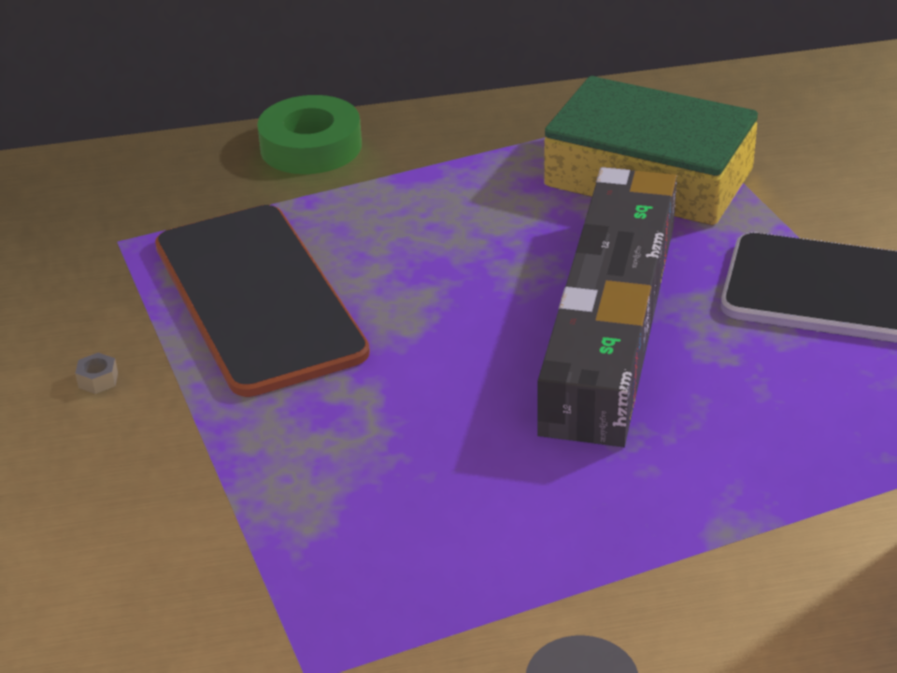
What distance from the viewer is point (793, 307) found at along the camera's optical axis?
88.1 centimetres

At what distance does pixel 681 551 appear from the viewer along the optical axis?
0.75 metres

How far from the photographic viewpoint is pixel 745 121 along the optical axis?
97.0 centimetres

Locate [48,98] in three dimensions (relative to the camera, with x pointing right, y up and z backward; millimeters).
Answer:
(-306, 182, -1254)

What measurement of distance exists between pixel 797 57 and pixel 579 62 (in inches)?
9.80

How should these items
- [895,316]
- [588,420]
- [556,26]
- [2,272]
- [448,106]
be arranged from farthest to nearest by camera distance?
[556,26], [448,106], [2,272], [895,316], [588,420]

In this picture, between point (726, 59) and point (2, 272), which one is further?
point (726, 59)

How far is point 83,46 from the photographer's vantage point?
4.046 feet

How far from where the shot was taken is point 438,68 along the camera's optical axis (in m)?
1.30

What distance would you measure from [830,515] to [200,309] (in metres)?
0.35

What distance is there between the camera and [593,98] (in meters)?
1.00

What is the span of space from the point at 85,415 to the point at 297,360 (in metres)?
0.11

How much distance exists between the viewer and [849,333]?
34.25 inches

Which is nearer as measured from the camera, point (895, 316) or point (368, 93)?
point (895, 316)

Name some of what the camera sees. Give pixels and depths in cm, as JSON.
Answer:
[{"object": "nut", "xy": [96, 373], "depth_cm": 85.3}]

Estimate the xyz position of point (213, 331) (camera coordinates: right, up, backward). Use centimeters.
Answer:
(-12.6, 0.3, -88.1)

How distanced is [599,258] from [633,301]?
0.136ft

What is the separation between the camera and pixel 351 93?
1.30 m
